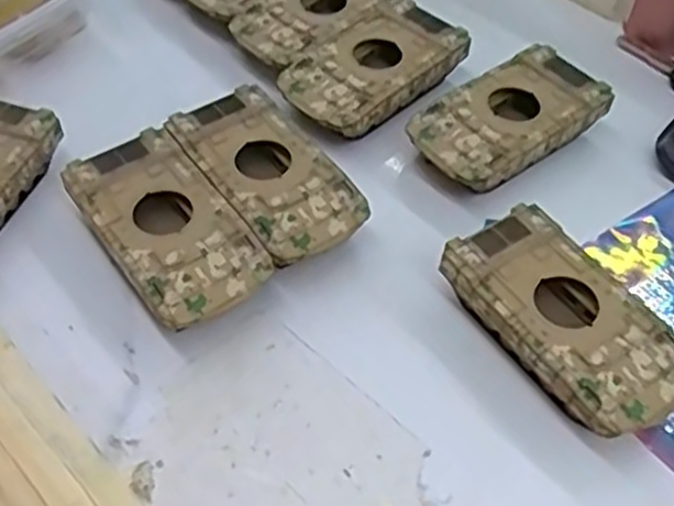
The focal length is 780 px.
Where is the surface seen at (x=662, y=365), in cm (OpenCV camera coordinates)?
(11.8, 4.1, 28.6)

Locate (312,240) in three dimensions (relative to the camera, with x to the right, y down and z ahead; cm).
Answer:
(-1.0, -0.5, 31.8)

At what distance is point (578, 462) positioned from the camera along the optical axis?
0.284m

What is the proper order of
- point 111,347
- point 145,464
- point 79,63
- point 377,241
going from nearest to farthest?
point 145,464, point 111,347, point 377,241, point 79,63

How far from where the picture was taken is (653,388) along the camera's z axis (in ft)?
0.922

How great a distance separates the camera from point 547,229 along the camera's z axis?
322mm

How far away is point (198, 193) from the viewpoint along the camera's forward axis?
32.6cm

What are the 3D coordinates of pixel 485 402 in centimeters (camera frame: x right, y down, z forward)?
(5.6, 5.7, 29.8)

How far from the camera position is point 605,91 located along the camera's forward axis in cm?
37.8

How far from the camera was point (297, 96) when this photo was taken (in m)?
0.376

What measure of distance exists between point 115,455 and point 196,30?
27.3 centimetres

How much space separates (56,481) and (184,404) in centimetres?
5.2

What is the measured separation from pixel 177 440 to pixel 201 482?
0.062 feet

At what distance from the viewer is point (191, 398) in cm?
29.2

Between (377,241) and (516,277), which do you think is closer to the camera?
(516,277)

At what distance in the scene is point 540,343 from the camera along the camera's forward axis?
0.288m

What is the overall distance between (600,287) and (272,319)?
5.11 inches

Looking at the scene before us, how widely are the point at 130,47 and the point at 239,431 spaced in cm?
25.5

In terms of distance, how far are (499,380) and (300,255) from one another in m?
0.092

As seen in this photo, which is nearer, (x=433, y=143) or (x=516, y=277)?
(x=516, y=277)

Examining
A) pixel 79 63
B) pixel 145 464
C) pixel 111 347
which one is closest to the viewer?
pixel 145 464

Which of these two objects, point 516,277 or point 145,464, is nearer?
point 145,464

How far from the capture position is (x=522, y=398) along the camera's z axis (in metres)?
0.299
